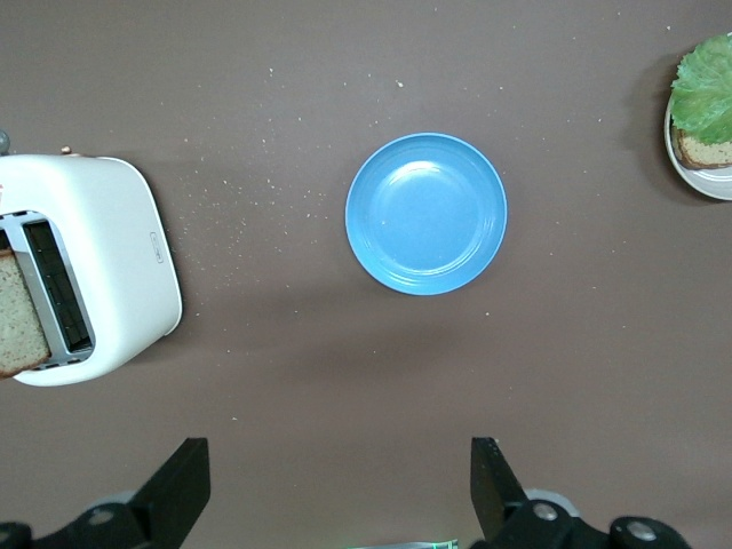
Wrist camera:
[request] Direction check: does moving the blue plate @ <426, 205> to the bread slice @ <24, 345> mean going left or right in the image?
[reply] Left
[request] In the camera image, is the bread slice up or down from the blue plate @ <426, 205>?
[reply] Down
